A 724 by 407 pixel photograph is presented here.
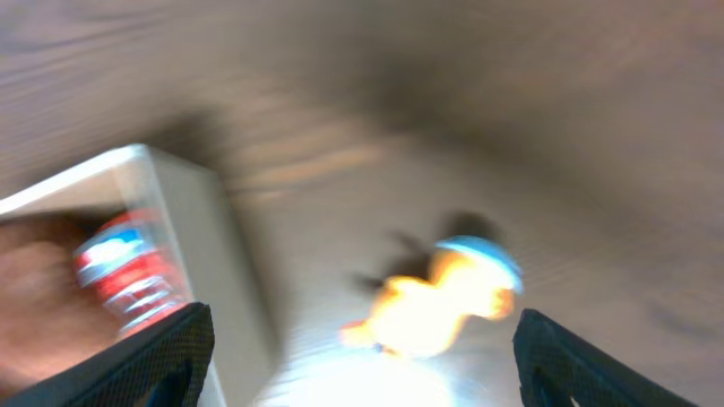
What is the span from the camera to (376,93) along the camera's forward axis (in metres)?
0.321

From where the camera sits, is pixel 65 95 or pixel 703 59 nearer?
pixel 703 59

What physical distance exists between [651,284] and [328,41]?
33.3 cm

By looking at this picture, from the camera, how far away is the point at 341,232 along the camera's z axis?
311mm

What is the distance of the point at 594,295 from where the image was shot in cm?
28.6

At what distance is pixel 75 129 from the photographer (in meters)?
0.346

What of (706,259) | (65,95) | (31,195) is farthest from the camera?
(65,95)

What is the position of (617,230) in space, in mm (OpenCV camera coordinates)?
(205, 22, 289)

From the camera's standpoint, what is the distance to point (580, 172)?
0.296m

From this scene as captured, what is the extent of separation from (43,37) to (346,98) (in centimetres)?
31.2

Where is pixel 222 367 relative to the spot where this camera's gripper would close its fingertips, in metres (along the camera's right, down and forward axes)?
(-0.091, 0.076, 0.148)

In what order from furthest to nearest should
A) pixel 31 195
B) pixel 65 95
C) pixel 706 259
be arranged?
pixel 65 95
pixel 706 259
pixel 31 195

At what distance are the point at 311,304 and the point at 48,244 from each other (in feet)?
0.624

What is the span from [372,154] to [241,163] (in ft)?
0.383

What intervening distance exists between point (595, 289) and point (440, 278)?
127 mm

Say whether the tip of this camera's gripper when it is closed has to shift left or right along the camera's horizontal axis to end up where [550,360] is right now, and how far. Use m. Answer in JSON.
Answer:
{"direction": "right", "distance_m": 0.040}

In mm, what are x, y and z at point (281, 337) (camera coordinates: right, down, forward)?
(-65, 113, 306)

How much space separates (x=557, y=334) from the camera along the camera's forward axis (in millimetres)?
76

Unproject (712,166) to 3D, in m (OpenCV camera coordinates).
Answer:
(0.279, -0.028, 0.287)

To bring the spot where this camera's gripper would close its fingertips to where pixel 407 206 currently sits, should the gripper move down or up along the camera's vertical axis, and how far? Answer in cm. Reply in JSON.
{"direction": "up", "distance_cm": 3.1}

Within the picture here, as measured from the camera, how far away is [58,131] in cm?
34.7

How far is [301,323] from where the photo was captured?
12.03 inches

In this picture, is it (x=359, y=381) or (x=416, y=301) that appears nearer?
(x=416, y=301)

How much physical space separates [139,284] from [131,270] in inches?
0.43

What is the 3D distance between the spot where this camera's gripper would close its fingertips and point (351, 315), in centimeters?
21.6

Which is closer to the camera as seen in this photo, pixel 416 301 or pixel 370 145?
pixel 416 301

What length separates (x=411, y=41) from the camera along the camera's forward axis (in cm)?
32.3
